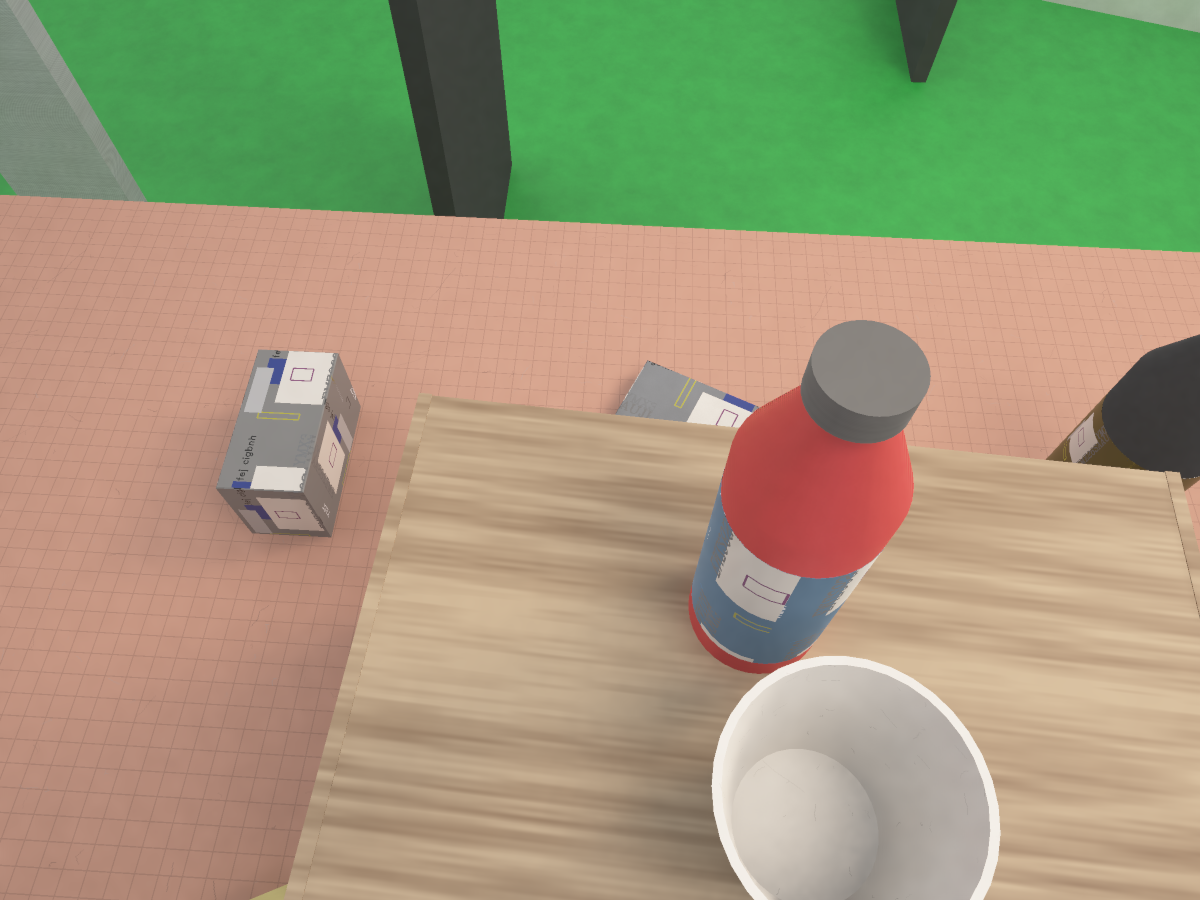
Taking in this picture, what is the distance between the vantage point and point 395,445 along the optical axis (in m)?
0.717

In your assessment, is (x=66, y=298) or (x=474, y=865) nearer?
(x=474, y=865)

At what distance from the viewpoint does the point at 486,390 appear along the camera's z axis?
745 millimetres

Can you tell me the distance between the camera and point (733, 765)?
303 mm

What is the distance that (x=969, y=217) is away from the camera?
201.9 cm

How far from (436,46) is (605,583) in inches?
43.01

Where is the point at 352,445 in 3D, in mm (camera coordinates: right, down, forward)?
(-205, -4, 716)

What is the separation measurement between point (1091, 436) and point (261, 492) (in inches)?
22.29

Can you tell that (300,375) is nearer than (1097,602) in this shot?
No

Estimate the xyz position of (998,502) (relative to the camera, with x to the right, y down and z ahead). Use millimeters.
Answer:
(186, 24, 403)

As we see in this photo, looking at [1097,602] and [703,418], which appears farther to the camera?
[703,418]

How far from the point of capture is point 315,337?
0.771 meters

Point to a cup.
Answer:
(853,789)

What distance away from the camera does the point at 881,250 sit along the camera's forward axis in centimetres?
83.0

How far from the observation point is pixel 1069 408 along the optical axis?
74.2cm

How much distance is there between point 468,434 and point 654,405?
0.316m

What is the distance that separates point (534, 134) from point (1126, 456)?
1.850m

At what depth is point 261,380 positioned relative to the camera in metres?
0.654
